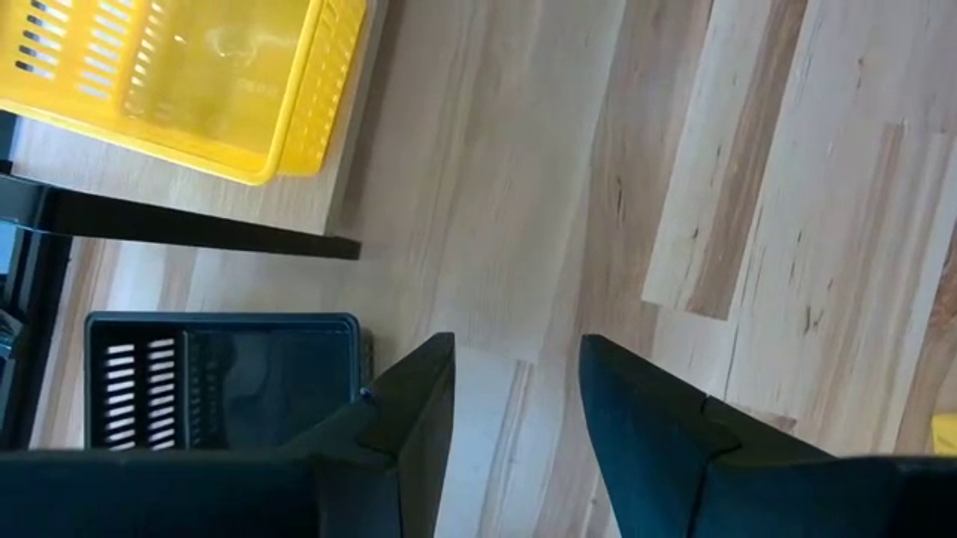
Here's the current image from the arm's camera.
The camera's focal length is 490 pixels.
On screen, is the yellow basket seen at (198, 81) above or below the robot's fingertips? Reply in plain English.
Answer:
In the picture, the yellow basket seen at (198, 81) is above the robot's fingertips.
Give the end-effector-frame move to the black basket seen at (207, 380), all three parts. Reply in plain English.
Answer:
18.3 centimetres to the left, 11.1 centimetres down and 16.4 centimetres forward in the hand's frame.
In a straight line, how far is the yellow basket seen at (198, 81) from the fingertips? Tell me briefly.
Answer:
Looks like 25.6 centimetres.
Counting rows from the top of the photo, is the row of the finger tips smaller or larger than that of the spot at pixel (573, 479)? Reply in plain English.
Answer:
The row number is smaller for the finger tips.
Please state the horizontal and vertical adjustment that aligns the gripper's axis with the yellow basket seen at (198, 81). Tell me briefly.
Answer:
Go 16.6 centimetres to the left and 6.5 centimetres up.
